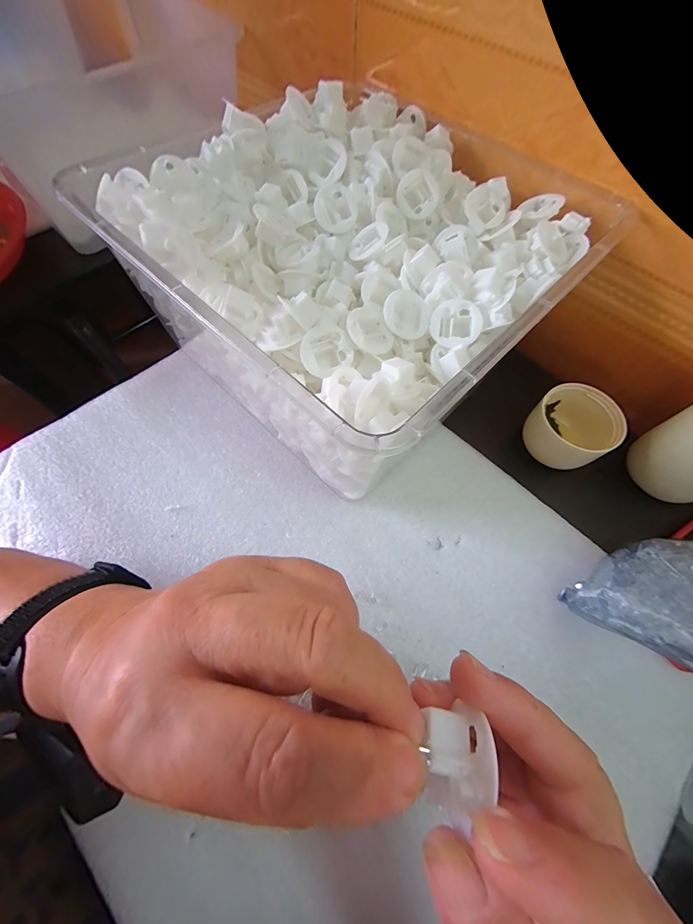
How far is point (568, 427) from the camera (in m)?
0.282
